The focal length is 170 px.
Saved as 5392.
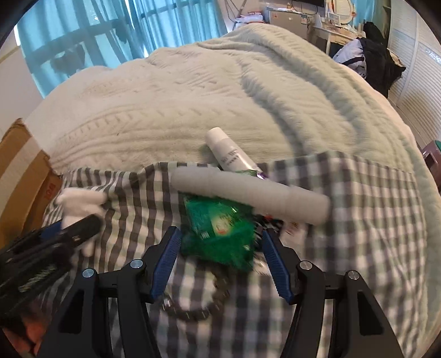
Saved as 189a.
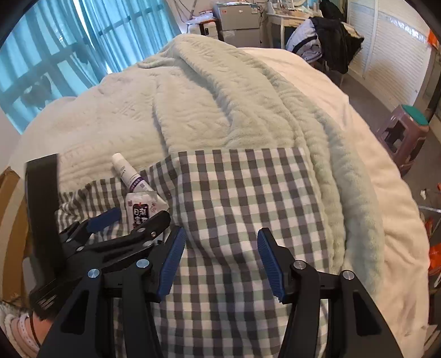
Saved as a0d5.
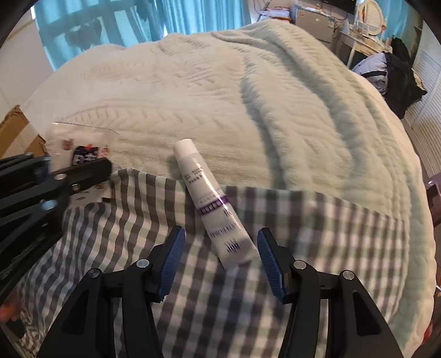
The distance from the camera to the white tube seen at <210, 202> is 134 mm.
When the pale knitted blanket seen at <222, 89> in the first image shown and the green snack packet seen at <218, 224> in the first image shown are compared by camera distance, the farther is the pale knitted blanket.
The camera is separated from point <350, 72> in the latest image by 240 mm.
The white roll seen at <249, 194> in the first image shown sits 122 mm from the camera.
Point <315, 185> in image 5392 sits 123 mm from the camera.
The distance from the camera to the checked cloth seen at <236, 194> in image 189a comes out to 183 mm.
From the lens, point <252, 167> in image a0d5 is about 152 mm away.
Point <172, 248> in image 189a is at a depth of 90 mm.
